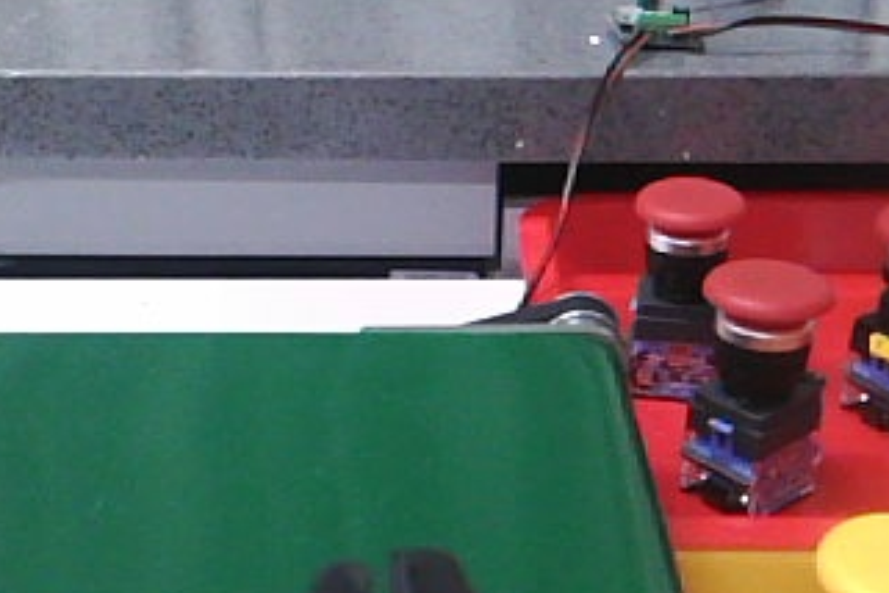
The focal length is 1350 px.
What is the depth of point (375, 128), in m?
0.561
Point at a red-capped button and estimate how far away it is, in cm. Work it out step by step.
Position in the image: (760, 295)
Opposite edges: (704, 287), (833, 303)
Size in the image = sqrt((833 - 704)^2 + (303 - 287)^2) = 130 px
Actual size: about 3.7 cm
Distance from the camera = focal length * actual size / size in the image = 1350 * 3.7 / 130 = 38.4 cm
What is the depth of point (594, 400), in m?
0.367
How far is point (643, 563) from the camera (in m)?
0.302
